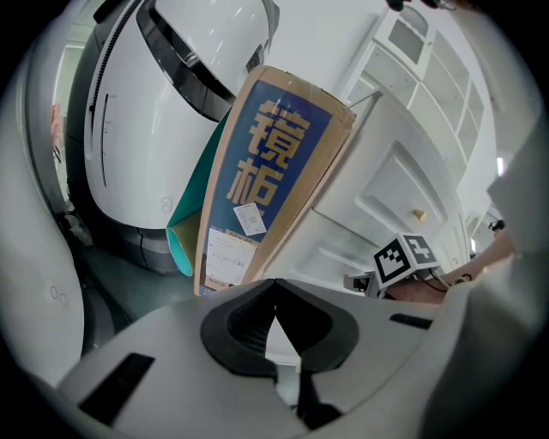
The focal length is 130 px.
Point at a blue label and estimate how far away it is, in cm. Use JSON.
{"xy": [270, 162], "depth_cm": 16.9}
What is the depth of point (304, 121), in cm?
13.8
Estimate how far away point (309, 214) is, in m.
0.227
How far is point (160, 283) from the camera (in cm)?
38.5
